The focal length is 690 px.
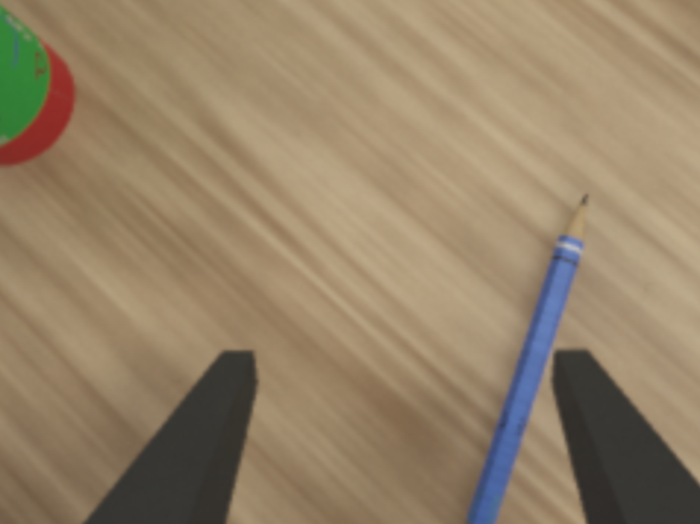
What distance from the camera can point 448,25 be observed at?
0.210 metres

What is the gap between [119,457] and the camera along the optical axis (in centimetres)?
20.3

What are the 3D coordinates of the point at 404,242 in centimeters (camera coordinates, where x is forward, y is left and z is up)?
(20.2, -1.7, 0.6)

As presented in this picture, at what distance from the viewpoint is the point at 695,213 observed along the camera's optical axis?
0.194 metres

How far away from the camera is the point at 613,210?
19.6cm

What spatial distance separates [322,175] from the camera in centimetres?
20.8

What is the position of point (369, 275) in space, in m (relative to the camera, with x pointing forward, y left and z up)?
(0.202, -0.006, -0.004)

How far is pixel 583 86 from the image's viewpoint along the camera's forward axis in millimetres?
203

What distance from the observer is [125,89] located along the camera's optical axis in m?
0.219

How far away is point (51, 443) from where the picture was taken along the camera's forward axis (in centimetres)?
20.6

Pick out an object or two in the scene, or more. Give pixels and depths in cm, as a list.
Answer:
- pencil (522, 393): 18.5 cm
